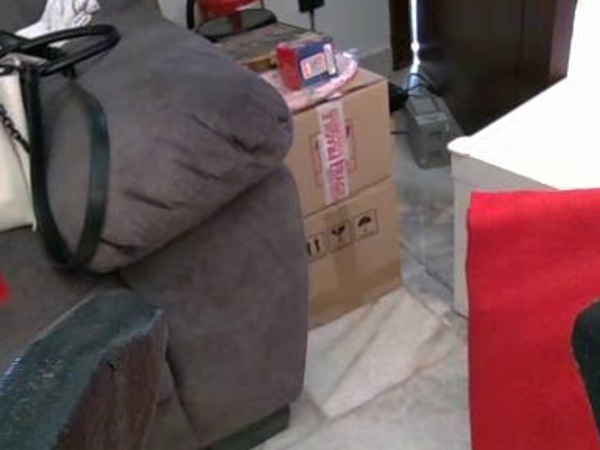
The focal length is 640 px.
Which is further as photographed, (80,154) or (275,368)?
(275,368)

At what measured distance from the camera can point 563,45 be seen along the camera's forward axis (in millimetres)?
1061

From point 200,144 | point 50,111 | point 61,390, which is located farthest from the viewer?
point 50,111

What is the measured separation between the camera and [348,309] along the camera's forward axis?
46.22 inches

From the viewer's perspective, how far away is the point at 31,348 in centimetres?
7.5

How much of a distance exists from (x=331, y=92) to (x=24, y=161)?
0.45 m

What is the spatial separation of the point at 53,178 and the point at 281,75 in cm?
42.4

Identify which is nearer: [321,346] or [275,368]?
[275,368]

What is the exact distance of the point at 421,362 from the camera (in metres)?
1.07

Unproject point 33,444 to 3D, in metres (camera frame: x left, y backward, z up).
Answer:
(0.025, -0.060, -0.021)

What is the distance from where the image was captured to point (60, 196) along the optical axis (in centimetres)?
68.1

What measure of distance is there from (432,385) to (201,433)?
389 mm

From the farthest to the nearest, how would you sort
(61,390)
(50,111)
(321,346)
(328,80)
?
(321,346)
(328,80)
(50,111)
(61,390)

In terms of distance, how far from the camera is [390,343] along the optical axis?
110.9 centimetres

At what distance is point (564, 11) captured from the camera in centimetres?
103.0

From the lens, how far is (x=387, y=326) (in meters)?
1.14

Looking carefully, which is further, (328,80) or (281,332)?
(328,80)

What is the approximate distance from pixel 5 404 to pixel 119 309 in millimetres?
26

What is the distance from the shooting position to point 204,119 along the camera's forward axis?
2.151ft

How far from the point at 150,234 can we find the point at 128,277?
3.06 inches

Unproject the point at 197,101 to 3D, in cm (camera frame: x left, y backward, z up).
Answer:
(10.5, -66.9, 12.5)

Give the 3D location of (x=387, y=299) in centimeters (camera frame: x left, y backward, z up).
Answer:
(-16.6, -119.7, -14.4)
